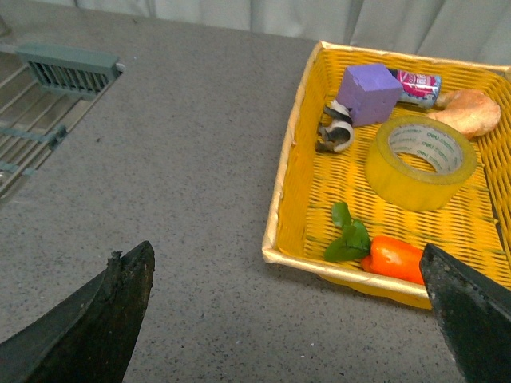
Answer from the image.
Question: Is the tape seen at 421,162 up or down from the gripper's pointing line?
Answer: down

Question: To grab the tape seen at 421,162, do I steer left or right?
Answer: right

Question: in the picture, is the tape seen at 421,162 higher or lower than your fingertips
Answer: higher

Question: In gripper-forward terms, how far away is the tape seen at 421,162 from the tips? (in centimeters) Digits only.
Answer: 30.5

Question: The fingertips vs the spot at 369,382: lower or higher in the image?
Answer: higher

